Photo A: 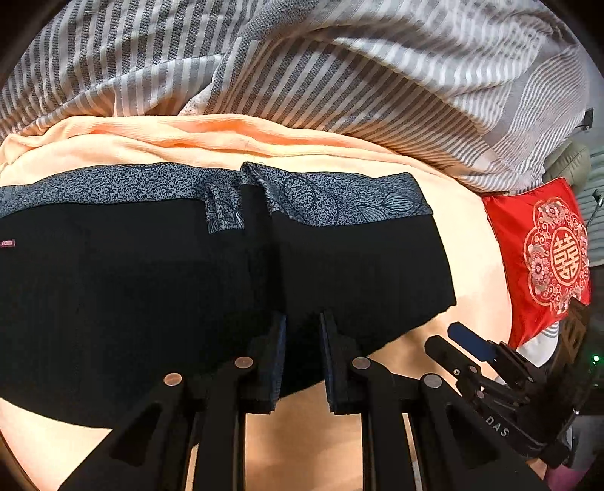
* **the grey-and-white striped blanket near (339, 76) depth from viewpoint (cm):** 17.9
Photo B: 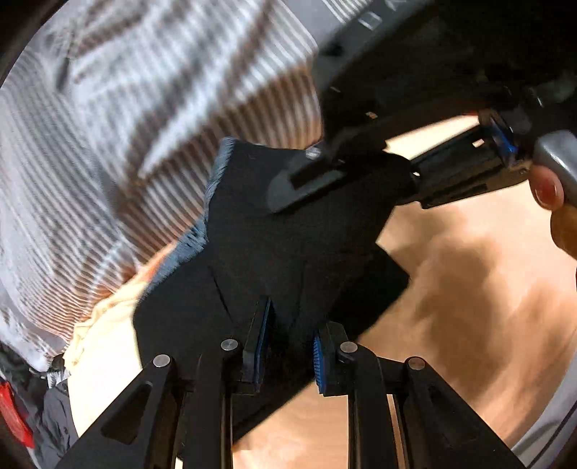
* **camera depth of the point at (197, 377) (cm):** 6.0
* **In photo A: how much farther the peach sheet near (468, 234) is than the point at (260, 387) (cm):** 29.8
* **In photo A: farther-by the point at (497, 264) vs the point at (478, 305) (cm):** 9.3
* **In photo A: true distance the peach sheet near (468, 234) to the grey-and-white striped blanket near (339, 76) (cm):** 36.6
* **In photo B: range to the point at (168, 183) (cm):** 22.5
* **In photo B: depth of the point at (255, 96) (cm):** 20.5
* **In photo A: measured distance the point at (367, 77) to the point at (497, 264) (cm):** 54.1
